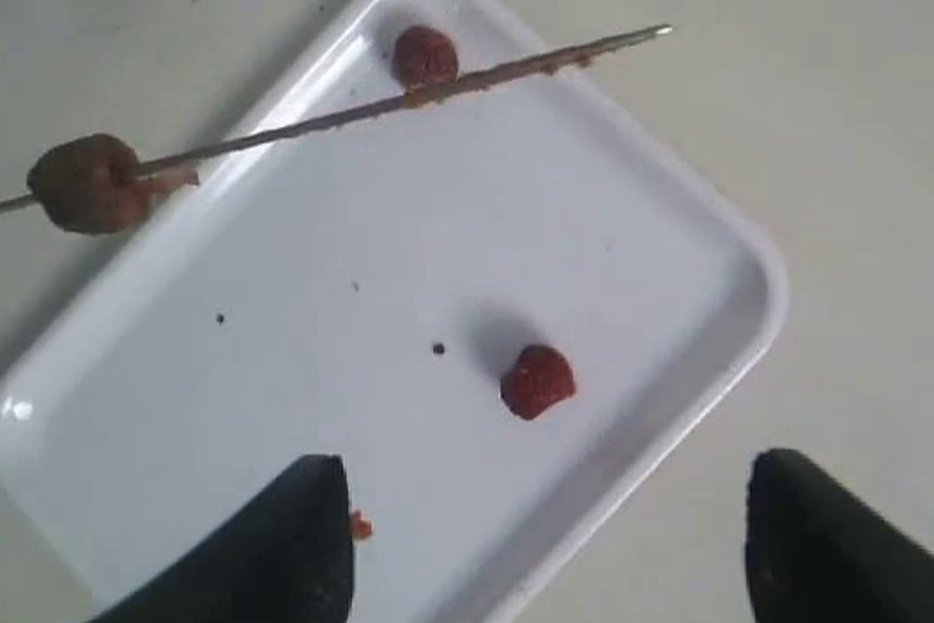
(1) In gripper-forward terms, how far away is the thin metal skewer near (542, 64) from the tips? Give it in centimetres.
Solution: 22.6 centimetres.
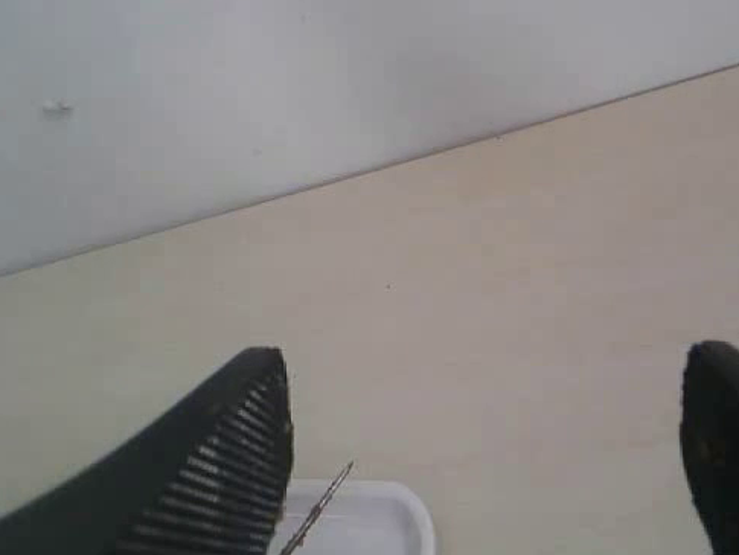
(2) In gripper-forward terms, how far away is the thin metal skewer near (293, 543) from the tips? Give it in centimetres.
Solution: 18.2 centimetres.
